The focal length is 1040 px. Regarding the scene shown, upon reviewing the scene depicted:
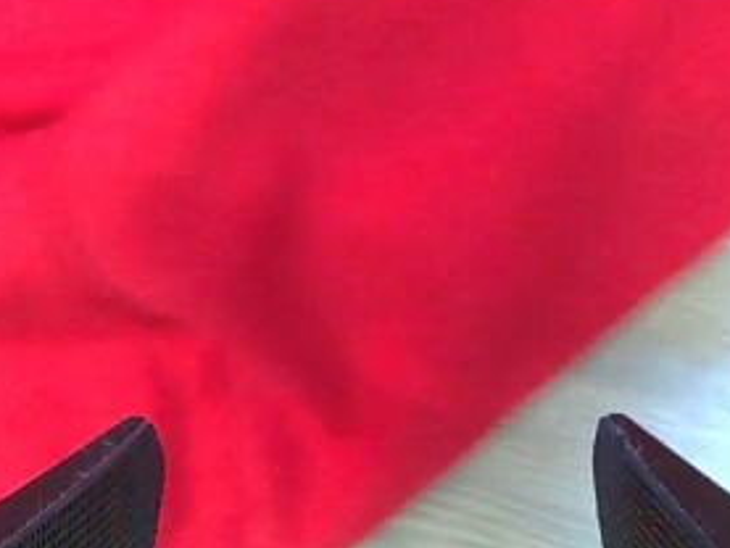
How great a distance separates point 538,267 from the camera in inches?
7.60

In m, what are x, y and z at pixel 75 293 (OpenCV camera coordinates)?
(-0.053, 0.004, 0.193)

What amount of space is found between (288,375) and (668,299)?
74 mm

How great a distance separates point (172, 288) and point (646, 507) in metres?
0.10

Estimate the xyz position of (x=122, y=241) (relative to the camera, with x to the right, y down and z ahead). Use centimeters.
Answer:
(-4.2, -0.6, 18.3)

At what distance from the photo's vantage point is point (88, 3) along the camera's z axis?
20.7 centimetres

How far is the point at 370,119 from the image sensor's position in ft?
0.63

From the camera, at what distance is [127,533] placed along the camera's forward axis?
13.1cm

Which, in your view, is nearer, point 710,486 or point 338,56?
point 710,486

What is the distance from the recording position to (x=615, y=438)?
135 millimetres

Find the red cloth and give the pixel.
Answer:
(222,140)

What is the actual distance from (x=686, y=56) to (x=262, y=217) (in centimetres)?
8.1

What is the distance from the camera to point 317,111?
191mm

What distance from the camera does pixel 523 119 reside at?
189 mm

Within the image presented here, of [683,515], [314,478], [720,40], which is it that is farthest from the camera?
[314,478]

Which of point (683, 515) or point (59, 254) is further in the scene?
point (59, 254)

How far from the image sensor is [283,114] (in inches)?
7.49
